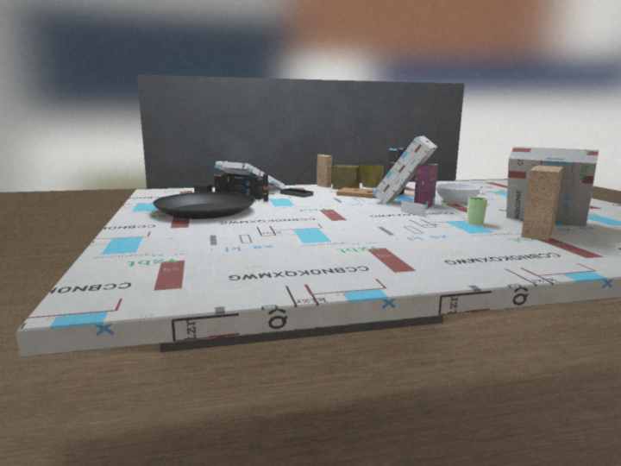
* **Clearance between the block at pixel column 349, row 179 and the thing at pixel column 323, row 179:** 1.3 cm
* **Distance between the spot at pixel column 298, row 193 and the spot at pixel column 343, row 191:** 11.8 cm
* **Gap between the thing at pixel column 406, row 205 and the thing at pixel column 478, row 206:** 8.6 cm
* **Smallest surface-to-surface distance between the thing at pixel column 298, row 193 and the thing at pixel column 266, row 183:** 8.2 cm
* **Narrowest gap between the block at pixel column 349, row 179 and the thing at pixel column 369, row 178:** 1.5 cm
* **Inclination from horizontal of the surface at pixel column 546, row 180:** 90°
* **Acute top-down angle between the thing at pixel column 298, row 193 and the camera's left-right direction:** 39°
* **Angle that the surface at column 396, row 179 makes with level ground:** 90°
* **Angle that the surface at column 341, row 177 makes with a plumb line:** 0°
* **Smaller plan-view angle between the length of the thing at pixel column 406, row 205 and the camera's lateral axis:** 53°
